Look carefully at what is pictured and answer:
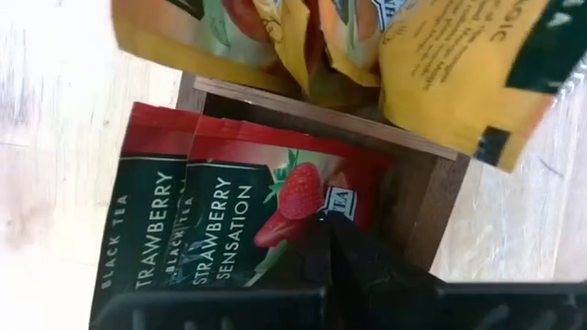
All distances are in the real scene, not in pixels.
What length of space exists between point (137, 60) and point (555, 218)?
18.5cm

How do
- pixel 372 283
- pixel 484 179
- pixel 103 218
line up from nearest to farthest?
pixel 372 283 → pixel 484 179 → pixel 103 218

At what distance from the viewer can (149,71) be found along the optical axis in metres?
0.130

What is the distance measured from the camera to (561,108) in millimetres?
112

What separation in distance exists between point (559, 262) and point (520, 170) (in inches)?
1.58

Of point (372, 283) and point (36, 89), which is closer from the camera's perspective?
point (372, 283)

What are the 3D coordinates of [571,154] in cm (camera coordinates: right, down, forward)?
(10.6, -0.5, 11.3)

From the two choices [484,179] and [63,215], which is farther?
[63,215]

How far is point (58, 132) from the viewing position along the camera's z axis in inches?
5.40

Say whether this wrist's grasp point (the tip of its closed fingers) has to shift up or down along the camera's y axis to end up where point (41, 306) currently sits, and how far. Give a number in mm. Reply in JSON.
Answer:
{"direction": "down", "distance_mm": 49}

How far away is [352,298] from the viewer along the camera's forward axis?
0.241ft

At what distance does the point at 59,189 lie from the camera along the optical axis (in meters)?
0.139

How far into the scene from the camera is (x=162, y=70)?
12.9 centimetres

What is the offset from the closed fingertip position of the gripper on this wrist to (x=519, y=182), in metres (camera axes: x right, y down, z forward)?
(0.078, -0.013, 0.007)

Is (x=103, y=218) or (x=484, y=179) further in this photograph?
(x=103, y=218)

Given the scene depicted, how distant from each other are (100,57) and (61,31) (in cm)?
2.2

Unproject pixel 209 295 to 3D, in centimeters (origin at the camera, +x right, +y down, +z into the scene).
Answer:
(-1.0, 1.5, 3.5)

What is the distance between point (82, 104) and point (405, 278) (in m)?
0.151

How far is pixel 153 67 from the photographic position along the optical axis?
12.9 cm

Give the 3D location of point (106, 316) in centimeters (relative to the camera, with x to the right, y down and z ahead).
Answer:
(-2.3, 1.8, 3.6)

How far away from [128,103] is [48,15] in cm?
5.5

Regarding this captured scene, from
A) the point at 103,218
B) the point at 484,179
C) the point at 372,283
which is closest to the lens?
the point at 372,283

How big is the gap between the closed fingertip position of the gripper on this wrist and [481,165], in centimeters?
6.8

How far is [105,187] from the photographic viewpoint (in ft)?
0.448

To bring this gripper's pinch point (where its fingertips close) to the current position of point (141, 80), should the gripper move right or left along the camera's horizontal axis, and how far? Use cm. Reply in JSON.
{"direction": "left", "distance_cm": 7.8}

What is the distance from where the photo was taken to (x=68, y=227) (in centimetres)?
14.0
